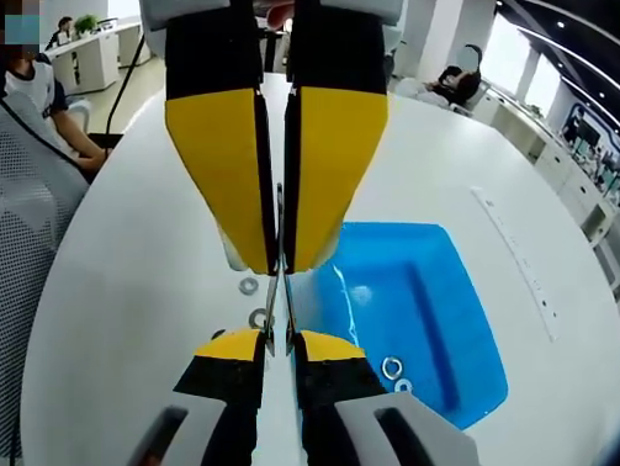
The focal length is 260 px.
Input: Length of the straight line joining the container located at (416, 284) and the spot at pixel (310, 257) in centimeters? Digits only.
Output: 19.9
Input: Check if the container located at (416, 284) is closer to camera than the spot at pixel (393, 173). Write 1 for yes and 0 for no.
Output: 1
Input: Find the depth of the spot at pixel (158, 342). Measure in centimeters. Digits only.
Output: 15.3
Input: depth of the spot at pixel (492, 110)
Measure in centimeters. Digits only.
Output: 212.0
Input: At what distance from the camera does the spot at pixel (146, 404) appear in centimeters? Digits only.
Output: 12.0
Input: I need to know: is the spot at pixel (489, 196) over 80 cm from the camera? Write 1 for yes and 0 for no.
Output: 0
